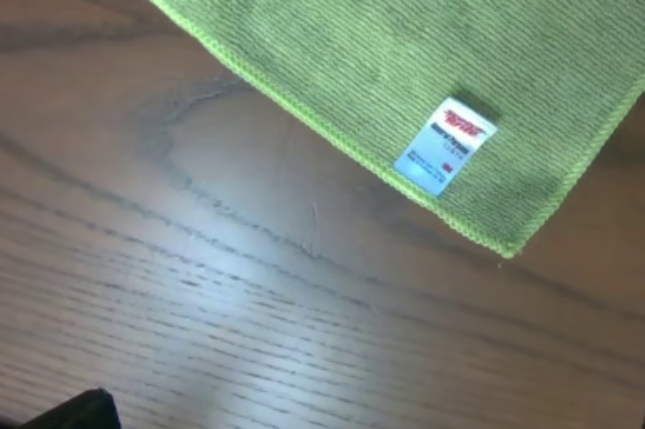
Prompt: What's the camera's distance to the small white label at (455, 132), in millimetres?
Response: 204 millimetres

Prompt: What does the small white label at (455, 132) measure across, in millimetres?
Response: 20 millimetres

Prompt: longest dimension the small white label at (455, 132)
Report lengths in millimetres.
Response: 34 millimetres

Prompt: Could you tell me how far apart the green cloth at (370, 24) and the small white label at (455, 132) really are, in millimetres?
Response: 51 millimetres

